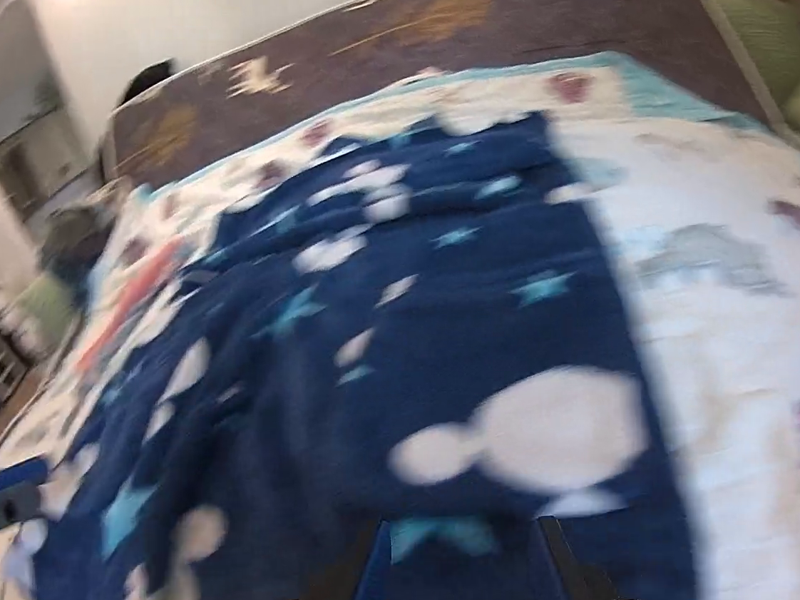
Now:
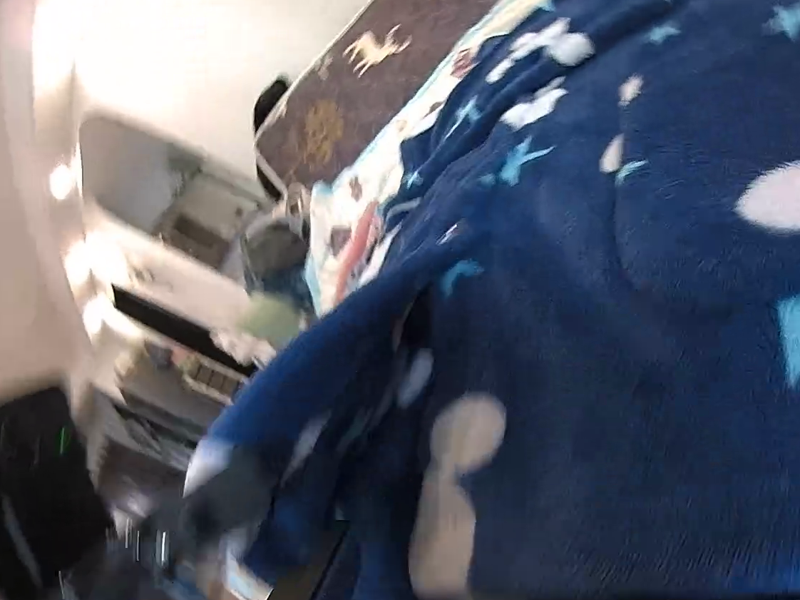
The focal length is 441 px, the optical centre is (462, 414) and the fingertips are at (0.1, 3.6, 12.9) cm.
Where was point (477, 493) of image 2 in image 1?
[202, 577]
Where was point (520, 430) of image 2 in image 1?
[234, 542]
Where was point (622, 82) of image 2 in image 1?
[397, 276]
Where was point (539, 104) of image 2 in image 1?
[336, 250]
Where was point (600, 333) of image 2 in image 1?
[296, 492]
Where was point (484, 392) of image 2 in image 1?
[218, 507]
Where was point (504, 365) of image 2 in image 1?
[234, 492]
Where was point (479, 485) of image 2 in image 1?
[203, 571]
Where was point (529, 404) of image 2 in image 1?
[244, 527]
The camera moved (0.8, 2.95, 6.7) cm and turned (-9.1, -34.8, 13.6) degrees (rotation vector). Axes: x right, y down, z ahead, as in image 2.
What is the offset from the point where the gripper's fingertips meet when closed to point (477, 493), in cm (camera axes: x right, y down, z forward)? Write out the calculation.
Match in image 1: (202, 577)
Lens distortion: too large to triangulate
Depth by eye ≈ 12.9 cm
Right of the camera = (x - centre x) * depth / focal length = (477 - 462) * 12.9 / 441 = 0.4 cm
Down from the camera = (y - centre y) * depth / focal length = (493 - 414) * 12.9 / 441 = 2.3 cm
From the fingertips = (right, down, depth) - fingertips = (0.4, 2.3, 12.9) - (0.1, 3.6, 12.9) = (0.3, -1.3, 0.0) cm
If I closed now, would that point be between the fingertips? maybe
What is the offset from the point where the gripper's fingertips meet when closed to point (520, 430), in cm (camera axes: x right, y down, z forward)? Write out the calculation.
Match in image 1: (234, 542)
Lens distortion: too large to triangulate
Depth by eye ≈ 12.4 cm
Right of the camera = (x - centre x) * depth / focal length = (520 - 462) * 12.4 / 441 = 1.6 cm
Down from the camera = (y - centre y) * depth / focal length = (430 - 414) * 12.4 / 441 = 0.4 cm
From the fingertips = (right, down, depth) - fingertips = (1.6, 0.4, 12.4) - (0.1, 3.6, 12.9) = (1.5, -3.2, -0.5) cm
If I closed now, would that point be between the fingertips? no
